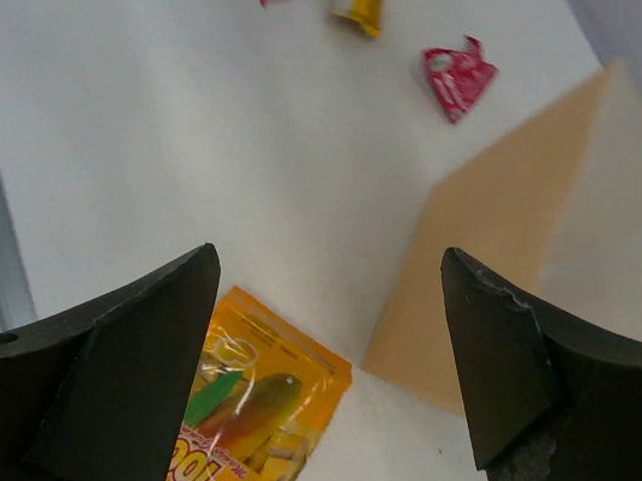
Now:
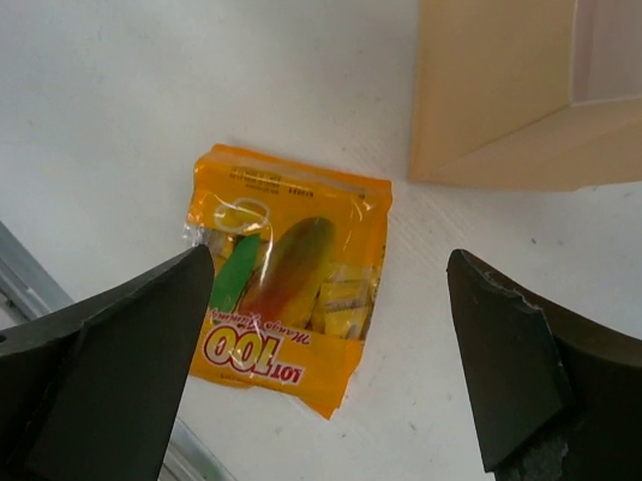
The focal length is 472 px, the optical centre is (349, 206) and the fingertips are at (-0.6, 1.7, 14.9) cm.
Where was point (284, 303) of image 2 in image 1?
[239, 436]
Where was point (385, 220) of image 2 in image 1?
[340, 396]
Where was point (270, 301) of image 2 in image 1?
[228, 431]
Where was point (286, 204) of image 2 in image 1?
[273, 357]
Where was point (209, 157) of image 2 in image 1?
[230, 298]
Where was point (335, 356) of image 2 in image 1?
out of view
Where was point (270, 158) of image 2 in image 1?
[270, 312]
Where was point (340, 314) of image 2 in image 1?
[277, 461]
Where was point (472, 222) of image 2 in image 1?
[398, 417]
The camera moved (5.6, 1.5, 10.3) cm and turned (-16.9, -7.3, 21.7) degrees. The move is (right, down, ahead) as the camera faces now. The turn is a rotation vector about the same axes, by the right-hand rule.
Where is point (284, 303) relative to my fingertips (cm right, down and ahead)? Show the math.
Match in image 1: (239, 436)
Lens distortion: small
Without the rotation = (239, 436) rotated by (16.9, 7.3, -21.7) degrees = (365, 293)
Shift in x = 365 - 284 = 81 px
Pixels from centre = 365 - 349 = 16 px
Depth = (focal length * move right - pixels from centre * move ahead) / shift = (472 * 5.6 - 16 * 10.3) / 81 = (2643.2 - 164.8) / 81 = 2478.4 / 81 = 30.6 cm
Right of the camera = (x - centre x) * depth / focal length = (284 - 349) * 30.6 / 472 = -4.2 cm
Down from the camera = (y - centre y) * depth / focal length = (303 - 206) * 30.6 / 472 = 6.3 cm
From the fingertips = (right, down, depth) - fingertips = (-4.2, 6.3, 30.6) - (-0.6, 1.7, 14.9) = (-3.6, 4.6, 15.7) cm
Between the fingers? no
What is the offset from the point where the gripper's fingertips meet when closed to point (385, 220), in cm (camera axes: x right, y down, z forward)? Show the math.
Match in image 1: (340, 396)
Lens distortion: small
Without the rotation = (340, 396) rotated by (16.9, 7.3, -21.7) degrees = (440, 231)
Shift in x = 440 - 385 = 55 px
Pixels from centre = 440 - 349 = 91 px
Depth = (focal length * move right - pixels from centre * move ahead) / shift = (472 * 5.6 - 91 * 10.3) / 55 = (2643.2 - 937.3) / 55 = 1705.9 / 55 = 31.0 cm
Right of the camera = (x - centre x) * depth / focal length = (385 - 349) * 31.0 / 472 = 2.4 cm
Down from the camera = (y - centre y) * depth / focal length = (220 - 206) * 31.0 / 472 = 0.9 cm
From the fingertips = (right, down, depth) - fingertips = (2.4, 0.9, 31.0) - (-0.6, 1.7, 14.9) = (3.0, -0.8, 16.1) cm
Between the fingers? no
